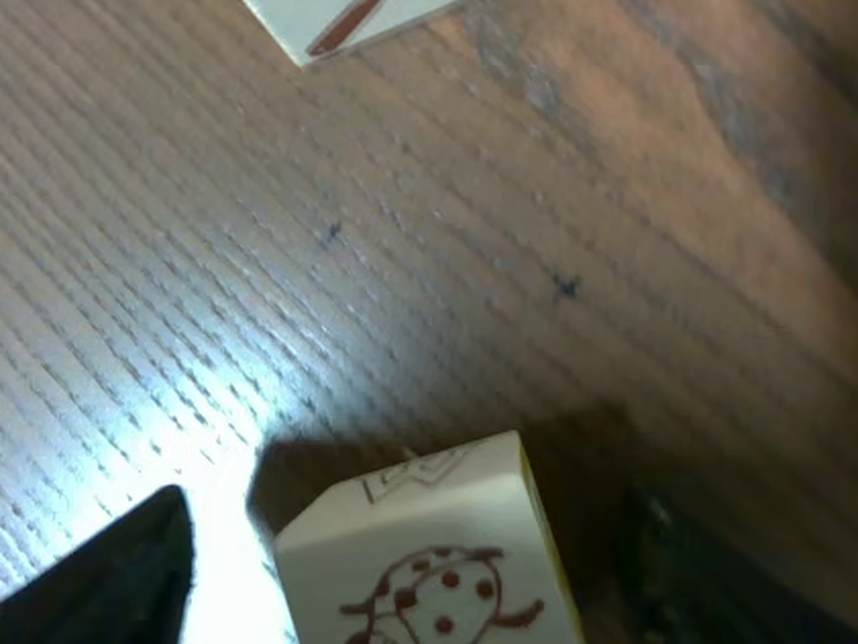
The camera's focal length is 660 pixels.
the small cream-white wooden ladybird cube seen at (x=424, y=583) sideways correction = Right 0.4 centimeters
